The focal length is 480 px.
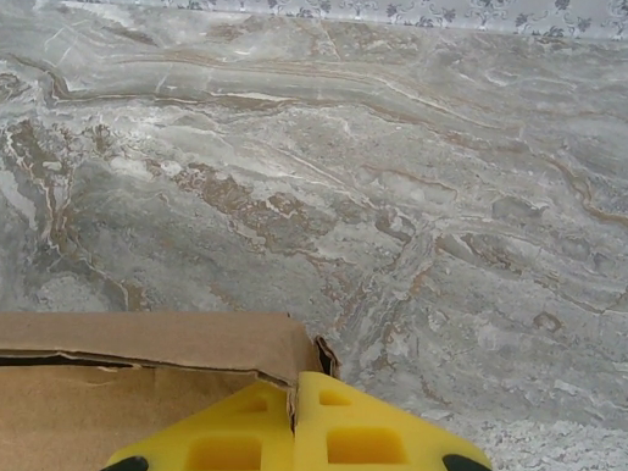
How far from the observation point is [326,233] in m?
0.315

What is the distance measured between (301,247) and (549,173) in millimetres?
180

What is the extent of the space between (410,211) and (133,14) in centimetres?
33.7

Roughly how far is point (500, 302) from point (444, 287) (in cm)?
3.3

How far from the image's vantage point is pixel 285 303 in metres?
0.289

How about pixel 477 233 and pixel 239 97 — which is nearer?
pixel 477 233

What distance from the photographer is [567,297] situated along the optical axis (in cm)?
28.9

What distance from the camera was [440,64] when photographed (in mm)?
399

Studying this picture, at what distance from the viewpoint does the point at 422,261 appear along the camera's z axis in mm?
303

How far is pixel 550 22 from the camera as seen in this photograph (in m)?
0.428

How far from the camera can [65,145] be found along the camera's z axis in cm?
36.0

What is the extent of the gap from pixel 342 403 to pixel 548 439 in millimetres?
216

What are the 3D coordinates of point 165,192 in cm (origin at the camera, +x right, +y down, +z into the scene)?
(-10.6, -3.1, 33.5)

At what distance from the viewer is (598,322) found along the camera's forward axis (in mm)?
280

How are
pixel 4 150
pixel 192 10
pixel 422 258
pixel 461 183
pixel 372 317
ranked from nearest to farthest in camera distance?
pixel 372 317
pixel 422 258
pixel 461 183
pixel 4 150
pixel 192 10

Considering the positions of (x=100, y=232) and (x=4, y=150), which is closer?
(x=100, y=232)

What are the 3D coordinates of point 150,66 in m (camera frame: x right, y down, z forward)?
(-0.144, -0.149, 0.407)

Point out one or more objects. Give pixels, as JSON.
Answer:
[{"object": "paper box", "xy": [79, 358]}]
